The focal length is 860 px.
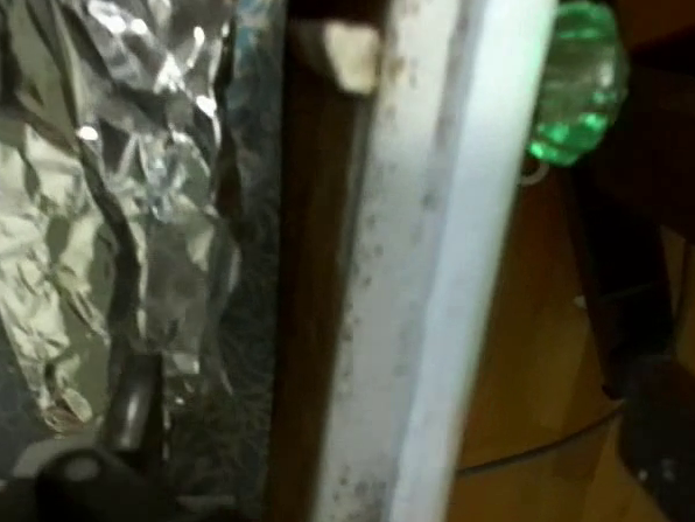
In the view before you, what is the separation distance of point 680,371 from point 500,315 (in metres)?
0.879

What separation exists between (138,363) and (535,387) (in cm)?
96.1

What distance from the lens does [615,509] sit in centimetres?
113.9

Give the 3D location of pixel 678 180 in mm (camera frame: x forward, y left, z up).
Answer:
(622, -221, 54)

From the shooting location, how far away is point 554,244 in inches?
39.52

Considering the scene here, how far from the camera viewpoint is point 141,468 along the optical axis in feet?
0.410

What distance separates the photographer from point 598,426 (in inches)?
42.81

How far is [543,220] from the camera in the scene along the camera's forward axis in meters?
0.993

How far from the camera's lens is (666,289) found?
0.882 metres

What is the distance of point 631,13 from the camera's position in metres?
0.945

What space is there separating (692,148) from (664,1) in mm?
417

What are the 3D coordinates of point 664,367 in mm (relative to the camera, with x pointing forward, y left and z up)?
(158, -54, -19)

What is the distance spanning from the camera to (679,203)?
635 mm

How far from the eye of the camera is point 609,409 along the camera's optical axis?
1.083m

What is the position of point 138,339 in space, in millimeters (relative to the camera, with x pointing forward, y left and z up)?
(203, 51, -19)
